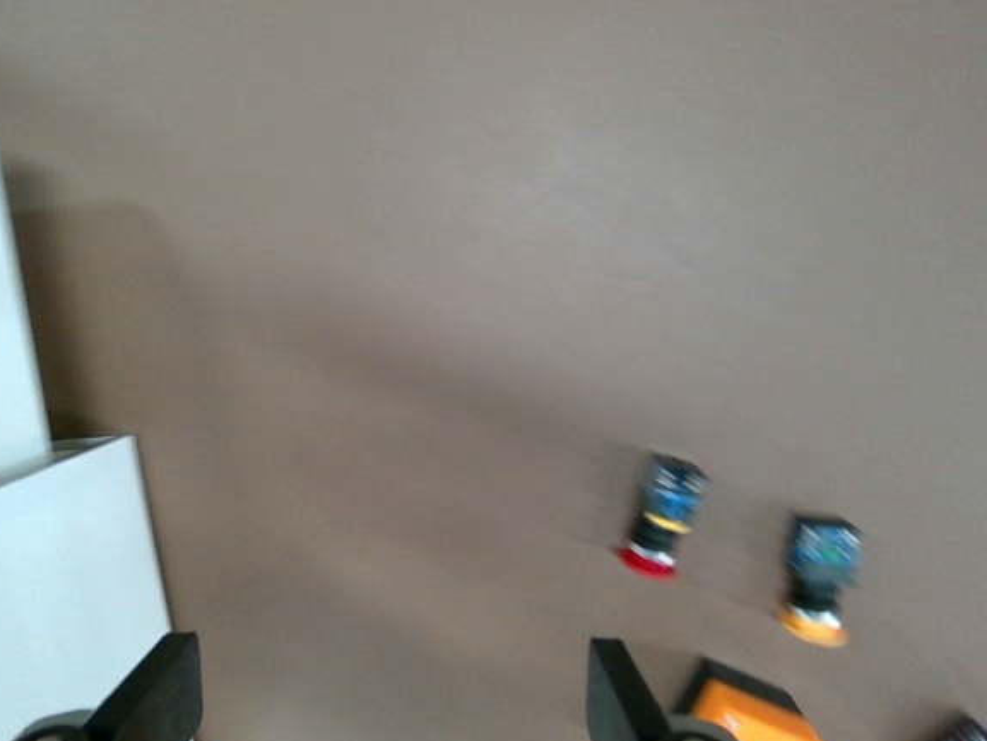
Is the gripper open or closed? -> The gripper is open.
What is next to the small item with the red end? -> A similar item with an orange-yellow end.
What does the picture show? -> A slightly blurry view past two dark gripper fingers shows a brownish-grey surface with white box-like objects on the left and, on the right, two small blue-and-black items with coloured ends and an orange and black object.
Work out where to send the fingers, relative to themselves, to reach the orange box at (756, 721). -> 0.218 metres to the right, 0.171 metres down, 0.245 metres forward
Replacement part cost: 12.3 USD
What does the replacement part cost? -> The replacement part costs 12.3 USD.
